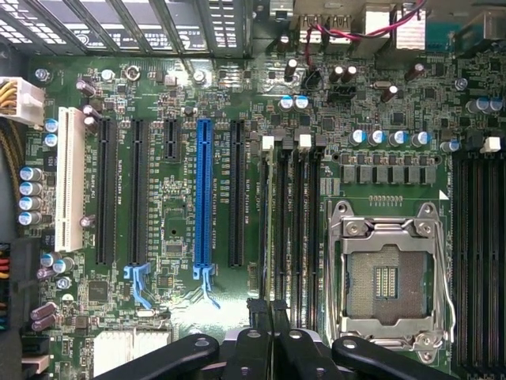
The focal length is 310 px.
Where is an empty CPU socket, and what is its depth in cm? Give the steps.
Location: (387, 278)
Opposite edges: (384, 216), (399, 346)
Apparent span = √((399 - 384)² + (346 - 216)²) = 131 px
Real span ≈ 8.2 cm
Depth = focal length × real span / apparent span = 310 × 8.2 / 131 = 19.4 cm
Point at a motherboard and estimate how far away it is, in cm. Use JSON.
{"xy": [183, 87], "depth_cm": 19.9}
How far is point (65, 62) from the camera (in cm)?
19.7
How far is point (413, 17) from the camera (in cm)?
17.1
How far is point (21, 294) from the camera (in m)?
0.18
